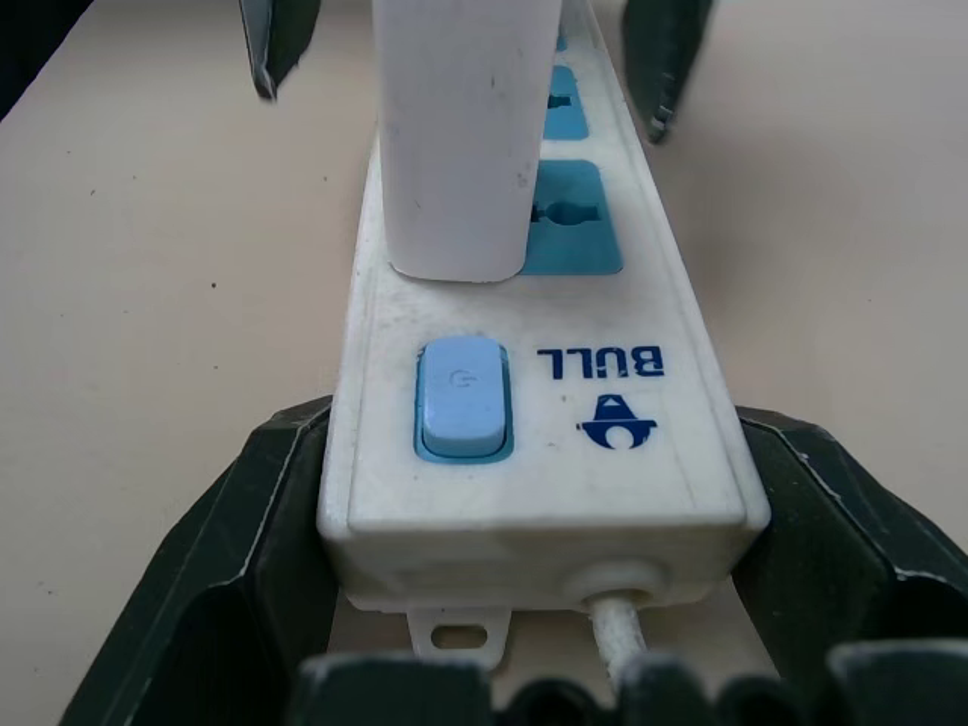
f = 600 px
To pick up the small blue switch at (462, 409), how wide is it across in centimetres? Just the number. 1.1
